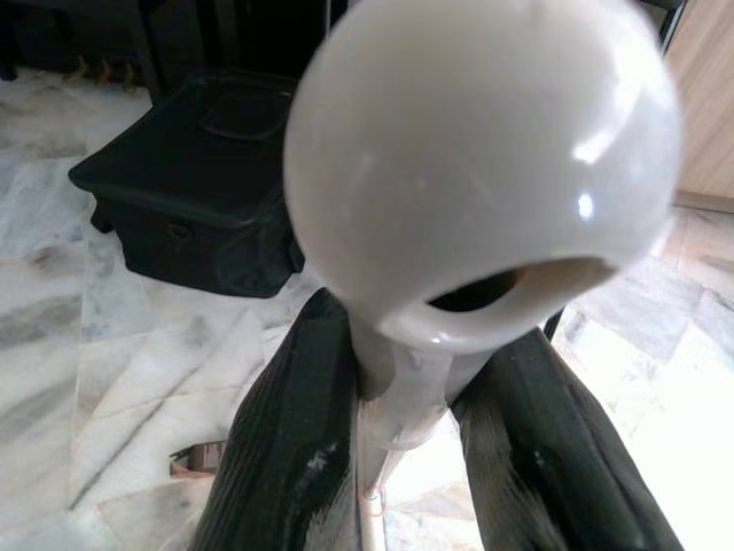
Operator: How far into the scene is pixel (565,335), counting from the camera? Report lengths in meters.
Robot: 1.020
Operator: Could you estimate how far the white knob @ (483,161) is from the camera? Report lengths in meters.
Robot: 0.057
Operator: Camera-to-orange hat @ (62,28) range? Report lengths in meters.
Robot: Orange hat not found
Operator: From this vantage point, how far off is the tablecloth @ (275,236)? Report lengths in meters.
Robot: No tablecloth in view
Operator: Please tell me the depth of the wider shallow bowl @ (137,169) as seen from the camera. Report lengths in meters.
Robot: Not in frame
